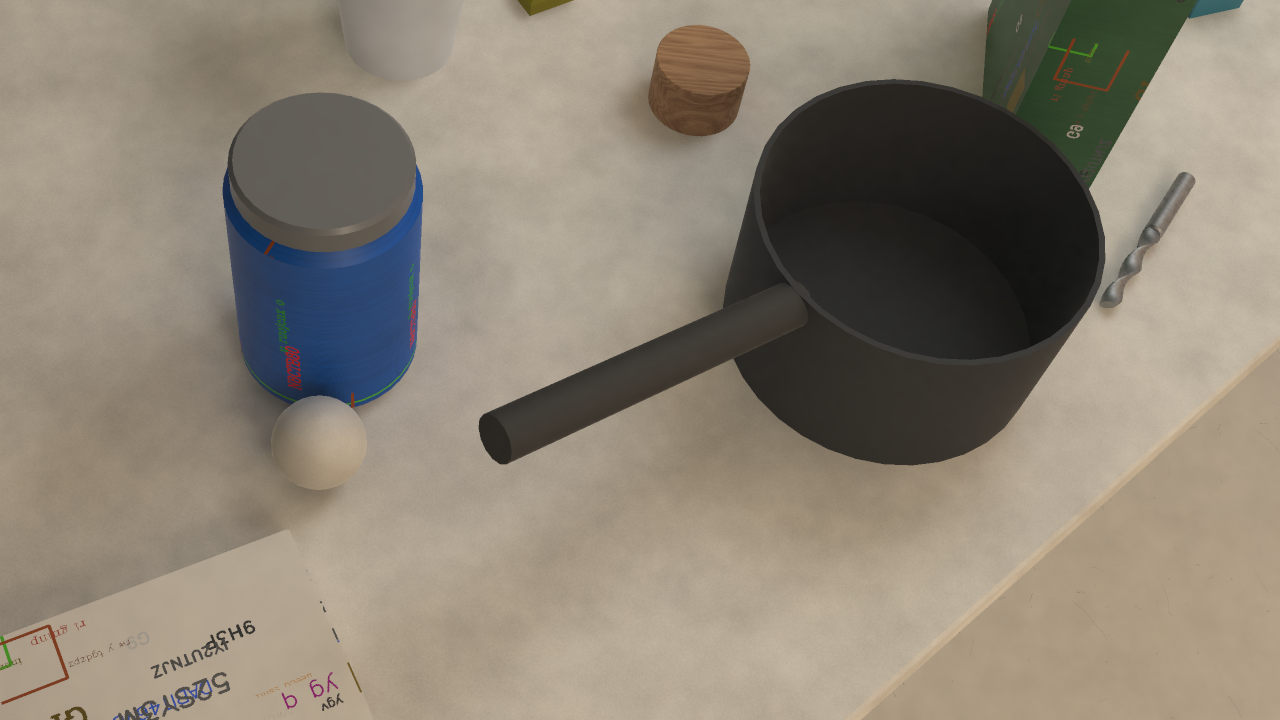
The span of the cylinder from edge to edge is 5.0cm.
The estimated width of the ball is 4.2cm.
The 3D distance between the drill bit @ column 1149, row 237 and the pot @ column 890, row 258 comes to 15.0cm.
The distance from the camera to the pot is 87.7cm.
